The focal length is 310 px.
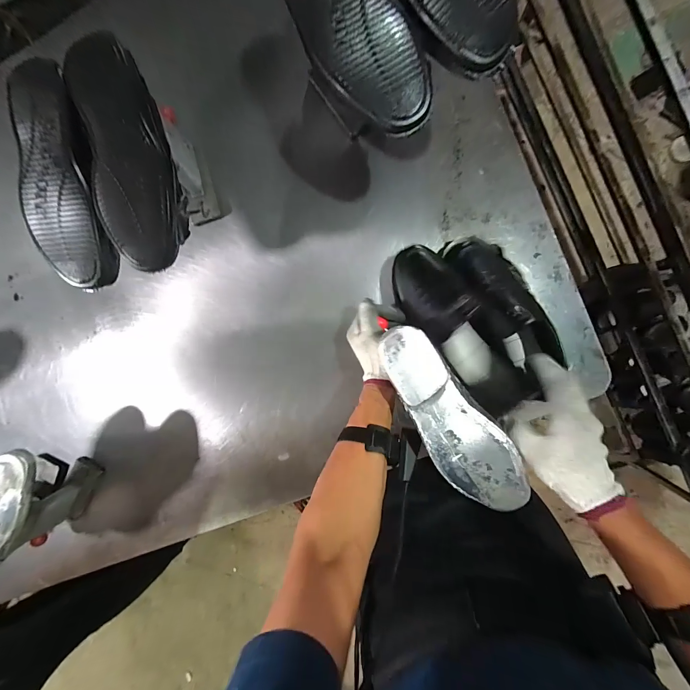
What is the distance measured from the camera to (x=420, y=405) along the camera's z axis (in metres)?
0.38

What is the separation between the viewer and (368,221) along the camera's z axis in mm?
538

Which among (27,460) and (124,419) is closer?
(27,460)

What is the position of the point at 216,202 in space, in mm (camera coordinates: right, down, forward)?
(-233, -257, 563)

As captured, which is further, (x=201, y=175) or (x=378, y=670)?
(x=201, y=175)

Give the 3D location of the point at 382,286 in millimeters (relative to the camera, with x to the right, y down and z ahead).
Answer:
(65, -102, 543)

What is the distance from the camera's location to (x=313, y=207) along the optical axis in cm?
54.9

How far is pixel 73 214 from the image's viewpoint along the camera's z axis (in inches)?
15.84

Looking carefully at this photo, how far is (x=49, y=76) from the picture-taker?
1.255 ft

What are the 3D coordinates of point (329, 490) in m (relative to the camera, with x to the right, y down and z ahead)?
(-0.019, 0.172, 0.368)

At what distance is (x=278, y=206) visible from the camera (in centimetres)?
56.9

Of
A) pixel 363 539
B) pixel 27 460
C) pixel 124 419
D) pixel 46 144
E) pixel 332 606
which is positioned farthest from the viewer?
pixel 124 419

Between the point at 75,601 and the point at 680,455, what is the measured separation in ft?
5.81

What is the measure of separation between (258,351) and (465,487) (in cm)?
40.8

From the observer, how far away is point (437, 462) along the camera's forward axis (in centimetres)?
37.7

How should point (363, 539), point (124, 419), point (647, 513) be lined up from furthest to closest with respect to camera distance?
point (647, 513) > point (124, 419) > point (363, 539)

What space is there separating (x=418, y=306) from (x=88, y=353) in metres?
0.66

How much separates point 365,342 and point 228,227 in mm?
342

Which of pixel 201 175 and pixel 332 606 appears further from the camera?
pixel 201 175

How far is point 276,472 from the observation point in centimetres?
60.3

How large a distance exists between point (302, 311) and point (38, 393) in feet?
1.96

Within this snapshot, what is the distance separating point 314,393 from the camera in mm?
581

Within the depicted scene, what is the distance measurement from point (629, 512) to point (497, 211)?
1.446 ft
